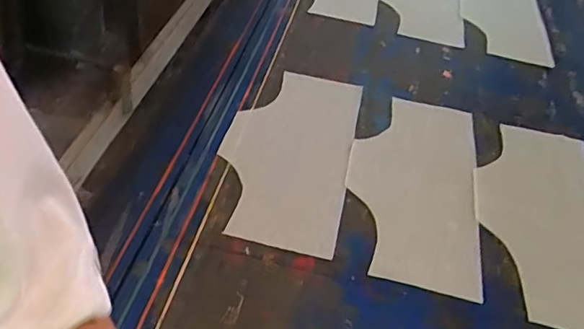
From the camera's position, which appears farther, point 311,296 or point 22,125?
point 311,296

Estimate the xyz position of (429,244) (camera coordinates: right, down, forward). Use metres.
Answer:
(0.142, 0.082, 0.548)

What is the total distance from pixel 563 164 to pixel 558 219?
0.09 m

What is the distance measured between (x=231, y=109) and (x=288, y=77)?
11.3 centimetres

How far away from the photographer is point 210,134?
66.1 centimetres

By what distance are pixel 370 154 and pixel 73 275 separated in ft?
1.38

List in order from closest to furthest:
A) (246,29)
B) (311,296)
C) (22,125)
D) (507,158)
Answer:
(22,125), (311,296), (507,158), (246,29)

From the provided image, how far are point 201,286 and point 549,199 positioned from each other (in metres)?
0.39

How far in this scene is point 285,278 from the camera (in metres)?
0.50

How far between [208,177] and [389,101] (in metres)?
0.28

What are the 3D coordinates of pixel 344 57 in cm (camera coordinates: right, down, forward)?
(8.0, -16.1, 80.0)

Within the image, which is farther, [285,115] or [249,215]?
[285,115]

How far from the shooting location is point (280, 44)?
84.2cm

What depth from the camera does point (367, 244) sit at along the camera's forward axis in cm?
53.9

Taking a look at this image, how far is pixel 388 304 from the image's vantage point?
49.9 centimetres

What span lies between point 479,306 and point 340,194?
0.18 metres

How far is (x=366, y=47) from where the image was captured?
0.83 meters

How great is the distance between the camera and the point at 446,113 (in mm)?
720

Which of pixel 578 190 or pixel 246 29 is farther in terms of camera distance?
pixel 246 29

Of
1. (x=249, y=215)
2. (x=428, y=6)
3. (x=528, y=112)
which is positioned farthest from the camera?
(x=428, y=6)

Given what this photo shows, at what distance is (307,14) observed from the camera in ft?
2.95

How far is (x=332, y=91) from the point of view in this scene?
74.3 cm

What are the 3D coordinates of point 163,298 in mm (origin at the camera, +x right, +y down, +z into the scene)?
(-116, 121, 481)
